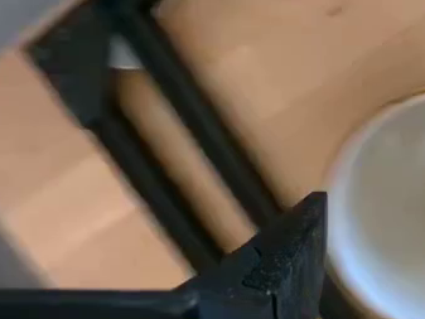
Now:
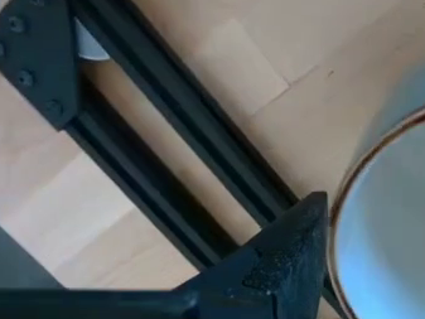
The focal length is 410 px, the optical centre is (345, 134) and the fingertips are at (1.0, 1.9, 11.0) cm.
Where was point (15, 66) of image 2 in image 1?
[55, 69]
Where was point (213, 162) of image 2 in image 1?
[214, 167]
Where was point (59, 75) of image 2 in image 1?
[90, 79]
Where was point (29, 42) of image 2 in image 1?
[70, 50]
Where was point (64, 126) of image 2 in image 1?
[87, 124]
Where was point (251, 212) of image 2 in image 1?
[244, 218]
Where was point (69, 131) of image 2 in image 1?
[89, 131]
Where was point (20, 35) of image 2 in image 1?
[65, 44]
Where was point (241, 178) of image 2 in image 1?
[238, 183]
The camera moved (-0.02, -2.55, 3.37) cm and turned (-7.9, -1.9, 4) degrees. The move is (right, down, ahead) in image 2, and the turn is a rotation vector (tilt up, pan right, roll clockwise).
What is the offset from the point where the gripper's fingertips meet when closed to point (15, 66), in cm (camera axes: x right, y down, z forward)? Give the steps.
Match in image 1: (55, 69)
Lens distortion: small
With the camera's turn undone = (55, 69) rotated by (7.9, 1.9, -4) degrees = (61, 32)
Shift in x = 61 - 15 = 46 px
Pixels from centre = 61 - 345 = -284 px
Depth = (focal length × move right - pixels from centre × move ahead) / shift = (410 × (-0.02) - (-284) × 3.37) / 46 = (-8.2 - (-957.08)) / 46 = 948.88 / 46 = 20.6 cm
Right of the camera ≈ -16.8 cm
Down from the camera ≈ -3.5 cm
From the fingertips = (right, down, depth) - fingertips = (-16.8, -3.5, 20.6) - (1.0, 1.9, 11.0) = (-17.8, -5.4, 9.6) cm
Would closing now pinch that exact spot? no
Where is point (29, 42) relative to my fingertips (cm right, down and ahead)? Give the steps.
Match in image 1: (70, 50)
Lens distortion: small
With the camera's turn undone = (70, 50) rotated by (7.9, 1.9, -4) degrees = (73, 11)
Shift in x = 73 - 29 = 44 px
Pixels from centre = 73 - 345 = -272 px
Depth = (focal length × move right - pixels from centre × move ahead) / shift = (410 × (-0.02) - (-272) × 3.37) / 44 = (-8.2 - (-916.64)) / 44 = 908.44 / 44 = 20.6 cm
Right of the camera ≈ -16.1 cm
Down from the camera ≈ -4.8 cm
From the fingertips = (right, down, depth) - fingertips = (-16.1, -4.8, 20.6) - (1.0, 1.9, 11.0) = (-17.1, -6.7, 9.6) cm
Would closing now pinch that exact spot? no
